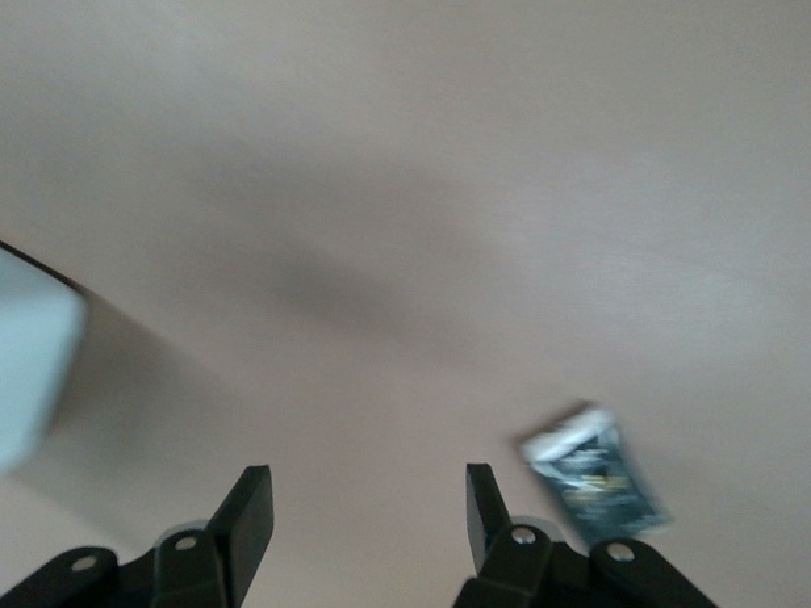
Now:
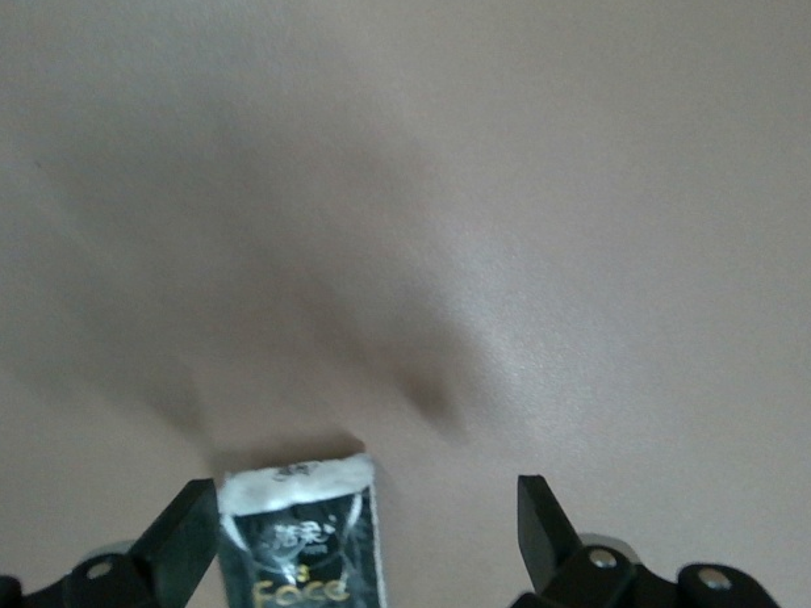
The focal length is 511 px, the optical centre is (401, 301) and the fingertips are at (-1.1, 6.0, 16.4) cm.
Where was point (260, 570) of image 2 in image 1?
[563, 484]
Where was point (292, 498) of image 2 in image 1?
[563, 442]
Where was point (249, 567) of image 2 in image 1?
[554, 484]
